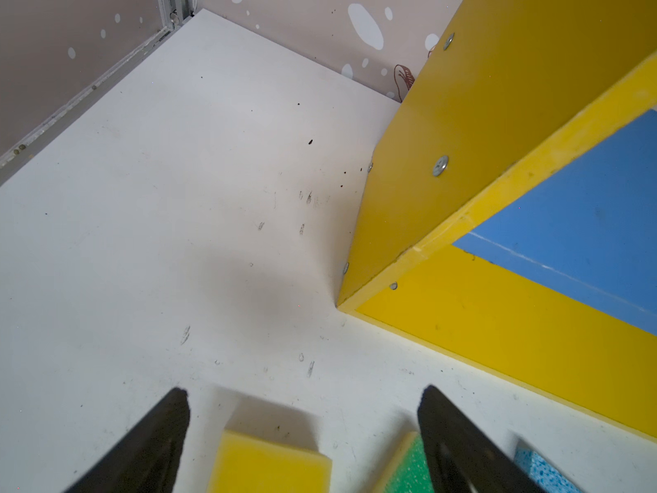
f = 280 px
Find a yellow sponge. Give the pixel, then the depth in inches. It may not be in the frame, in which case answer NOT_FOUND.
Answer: x=269, y=463, 6.4 inches
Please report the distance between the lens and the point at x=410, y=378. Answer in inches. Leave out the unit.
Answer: 9.6
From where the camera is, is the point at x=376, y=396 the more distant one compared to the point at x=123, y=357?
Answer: yes
